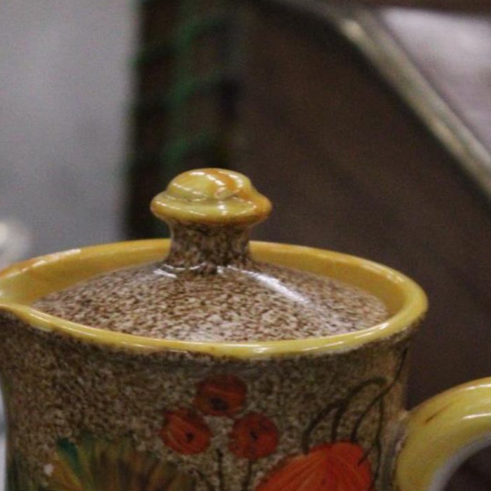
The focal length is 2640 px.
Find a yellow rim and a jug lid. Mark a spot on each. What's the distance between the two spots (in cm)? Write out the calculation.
Yellow rim: at (134, 253), depth: about 63.5 cm
Jug lid: at (215, 279), depth: about 59.3 cm
Gap across the image: about 2.3 cm
Depth gap = 63.5 - 59.3 = 4.2 cm
Straight-line distance = sqrt(gap across the image^2 + depth gap^2) = sqrt(2.3^2 + 4.2^2) = 4.8 cm
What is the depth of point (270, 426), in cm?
57.1
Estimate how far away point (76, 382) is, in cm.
57.4
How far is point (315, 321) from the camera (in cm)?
58.3
